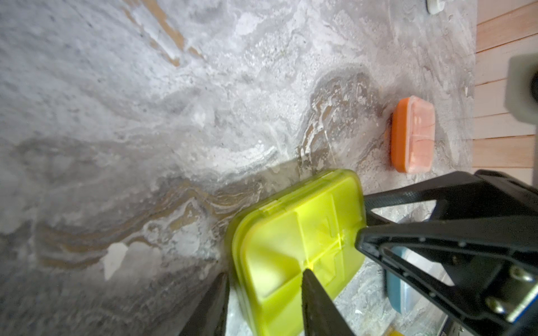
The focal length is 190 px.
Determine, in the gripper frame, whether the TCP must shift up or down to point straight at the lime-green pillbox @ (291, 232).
It's up.
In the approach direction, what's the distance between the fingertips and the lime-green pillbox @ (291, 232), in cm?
0.7 cm.
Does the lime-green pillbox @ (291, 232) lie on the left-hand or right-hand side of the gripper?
Right, I think.
